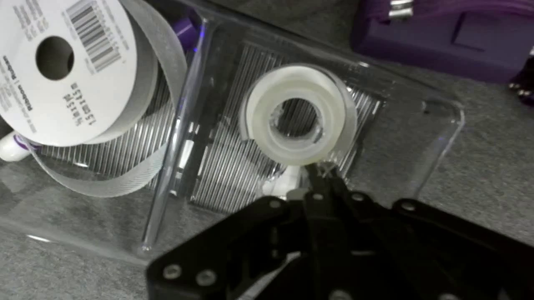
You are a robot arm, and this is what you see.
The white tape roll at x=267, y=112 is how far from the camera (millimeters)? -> 161
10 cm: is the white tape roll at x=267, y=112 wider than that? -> no
